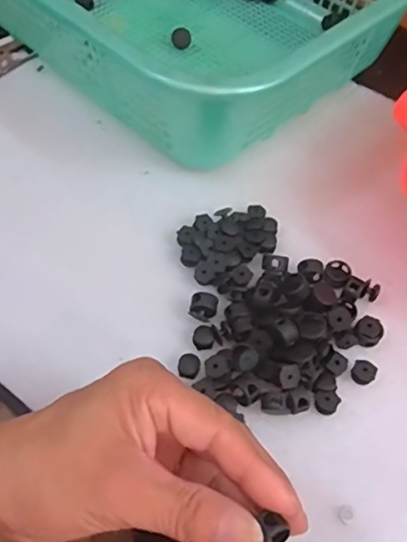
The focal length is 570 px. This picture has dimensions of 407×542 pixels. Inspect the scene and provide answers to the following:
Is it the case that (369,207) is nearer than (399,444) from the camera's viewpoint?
No

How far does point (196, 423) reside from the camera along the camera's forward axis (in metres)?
0.24

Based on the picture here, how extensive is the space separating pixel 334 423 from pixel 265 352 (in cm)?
5.6

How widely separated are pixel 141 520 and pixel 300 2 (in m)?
0.50

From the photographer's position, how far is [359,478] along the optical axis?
317mm

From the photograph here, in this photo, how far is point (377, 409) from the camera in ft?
1.11

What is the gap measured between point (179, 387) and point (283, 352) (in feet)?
0.33

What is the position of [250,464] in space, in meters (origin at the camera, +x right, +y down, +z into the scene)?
(0.019, 0.079, 0.235)

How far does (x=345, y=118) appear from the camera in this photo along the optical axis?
47.1cm

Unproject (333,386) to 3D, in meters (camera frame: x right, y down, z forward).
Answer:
(0.075, 0.067, 0.333)

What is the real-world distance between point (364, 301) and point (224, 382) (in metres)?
0.11

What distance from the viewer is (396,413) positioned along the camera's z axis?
1.107 ft

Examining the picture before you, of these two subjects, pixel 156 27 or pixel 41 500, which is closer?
pixel 41 500

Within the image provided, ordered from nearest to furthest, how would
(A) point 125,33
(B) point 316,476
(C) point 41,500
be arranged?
(C) point 41,500 < (B) point 316,476 < (A) point 125,33

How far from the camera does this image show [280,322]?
331 millimetres

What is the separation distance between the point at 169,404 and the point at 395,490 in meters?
0.15

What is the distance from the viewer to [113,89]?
1.402 ft

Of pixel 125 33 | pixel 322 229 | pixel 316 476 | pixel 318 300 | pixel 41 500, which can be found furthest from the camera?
pixel 125 33

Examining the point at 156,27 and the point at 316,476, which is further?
the point at 156,27

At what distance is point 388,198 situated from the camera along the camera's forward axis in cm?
42.1

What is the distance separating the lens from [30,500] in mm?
219

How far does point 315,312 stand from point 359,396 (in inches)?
2.16

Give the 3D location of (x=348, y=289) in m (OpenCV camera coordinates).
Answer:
(0.092, 0.012, 0.364)
